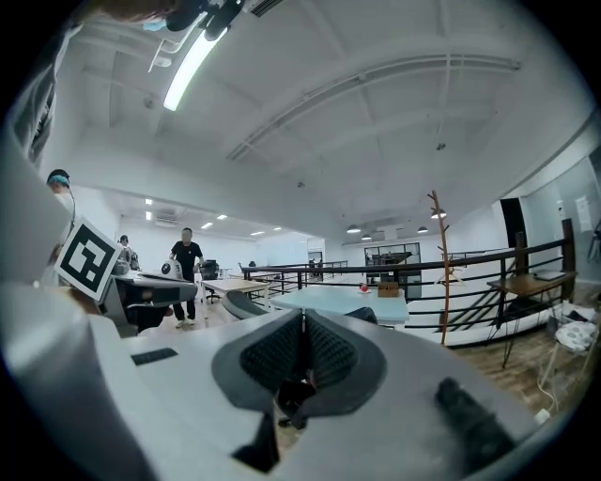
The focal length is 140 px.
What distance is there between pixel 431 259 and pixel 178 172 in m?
10.275

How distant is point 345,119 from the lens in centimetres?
222.3

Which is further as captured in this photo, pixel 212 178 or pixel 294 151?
pixel 294 151

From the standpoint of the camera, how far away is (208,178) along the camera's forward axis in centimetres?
246.9

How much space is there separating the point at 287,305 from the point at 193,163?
3.095 meters

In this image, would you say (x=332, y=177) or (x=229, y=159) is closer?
(x=229, y=159)

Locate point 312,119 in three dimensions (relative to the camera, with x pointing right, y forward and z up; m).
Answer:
(0.164, 2.252, 2.302)

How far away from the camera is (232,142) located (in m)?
2.355

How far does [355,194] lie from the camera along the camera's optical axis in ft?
16.154

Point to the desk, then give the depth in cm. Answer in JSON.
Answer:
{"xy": [343, 299], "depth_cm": 129.2}

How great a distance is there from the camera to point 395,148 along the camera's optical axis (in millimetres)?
2776

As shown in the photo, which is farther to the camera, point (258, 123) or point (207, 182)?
point (207, 182)

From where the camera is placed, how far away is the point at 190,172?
7.098ft

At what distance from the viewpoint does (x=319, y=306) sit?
3.659ft

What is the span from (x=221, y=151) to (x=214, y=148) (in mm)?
156

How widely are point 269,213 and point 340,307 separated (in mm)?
3191

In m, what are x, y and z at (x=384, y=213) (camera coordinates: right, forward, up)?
(3.849, 6.154, 1.204)

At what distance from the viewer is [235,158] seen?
2.793 meters
